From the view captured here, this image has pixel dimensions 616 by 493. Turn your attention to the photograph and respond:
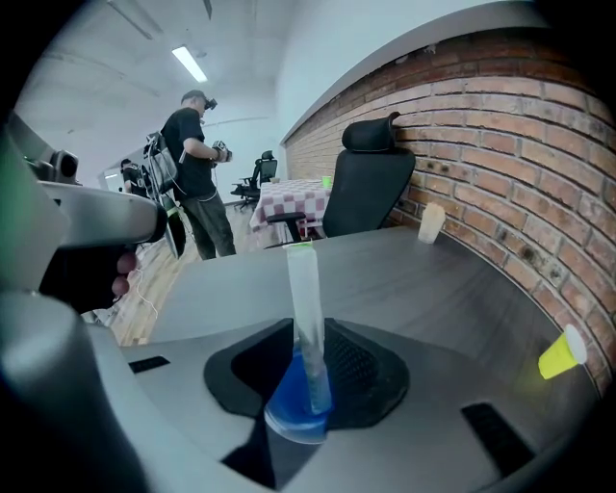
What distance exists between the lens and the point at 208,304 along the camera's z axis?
0.670 ft

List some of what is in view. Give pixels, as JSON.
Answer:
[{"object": "small blue cup", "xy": [288, 411]}, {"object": "brick wall", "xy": [500, 144]}]

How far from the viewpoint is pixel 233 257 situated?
1.049 ft

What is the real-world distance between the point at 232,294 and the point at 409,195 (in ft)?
2.171

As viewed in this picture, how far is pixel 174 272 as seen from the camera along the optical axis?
4.461 ft

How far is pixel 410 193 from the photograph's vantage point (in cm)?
48.8

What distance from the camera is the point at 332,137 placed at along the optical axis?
95.7 centimetres

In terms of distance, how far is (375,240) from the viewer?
36.1 centimetres

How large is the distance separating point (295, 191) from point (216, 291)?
823 mm

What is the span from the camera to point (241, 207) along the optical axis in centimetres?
303.7

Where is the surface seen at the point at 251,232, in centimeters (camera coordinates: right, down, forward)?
(-87.5, -22.7, 212.9)

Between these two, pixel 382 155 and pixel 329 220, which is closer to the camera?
pixel 382 155

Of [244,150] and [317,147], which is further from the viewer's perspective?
[244,150]

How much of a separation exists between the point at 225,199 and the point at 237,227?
54.67 inches

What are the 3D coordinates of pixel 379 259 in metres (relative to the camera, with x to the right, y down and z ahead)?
(0.151, 0.026, 0.293)

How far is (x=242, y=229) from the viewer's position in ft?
7.314

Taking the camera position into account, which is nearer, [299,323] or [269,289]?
[299,323]

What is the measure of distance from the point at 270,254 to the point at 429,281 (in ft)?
1.095
